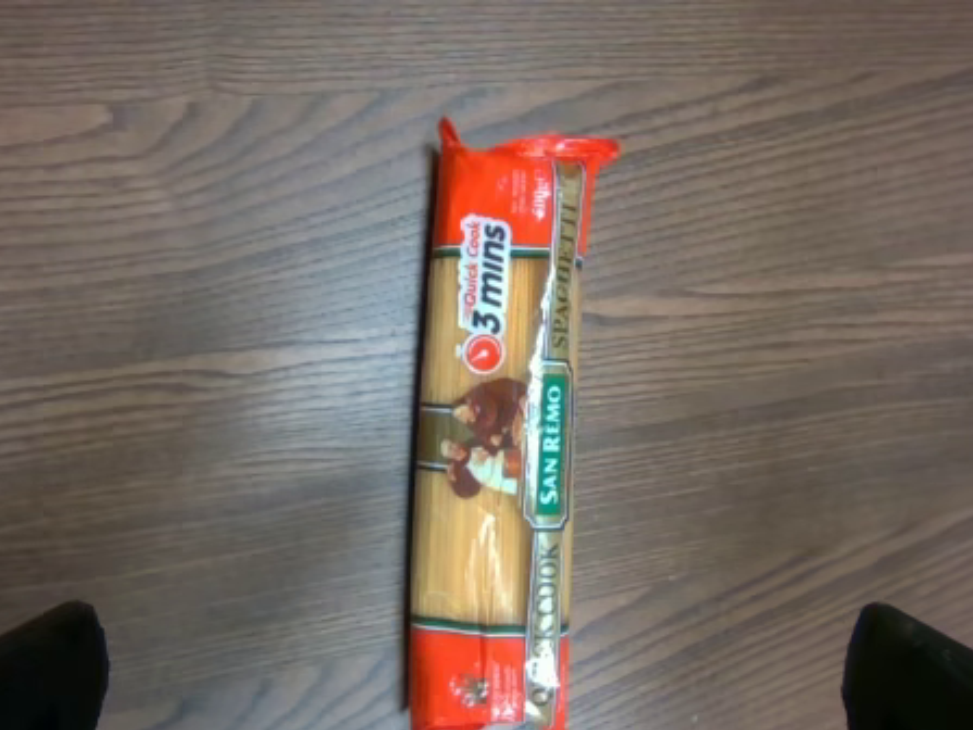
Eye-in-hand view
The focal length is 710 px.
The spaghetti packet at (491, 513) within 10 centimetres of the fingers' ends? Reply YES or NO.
NO
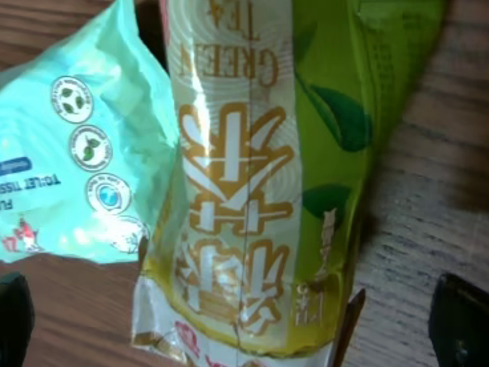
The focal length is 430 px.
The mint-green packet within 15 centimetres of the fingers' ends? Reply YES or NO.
YES
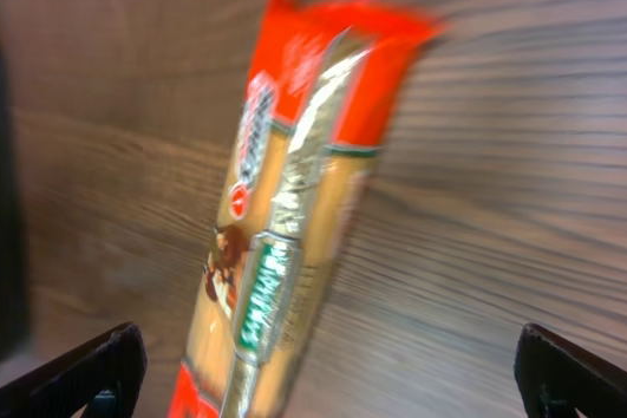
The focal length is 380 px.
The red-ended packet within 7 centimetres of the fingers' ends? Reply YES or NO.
NO
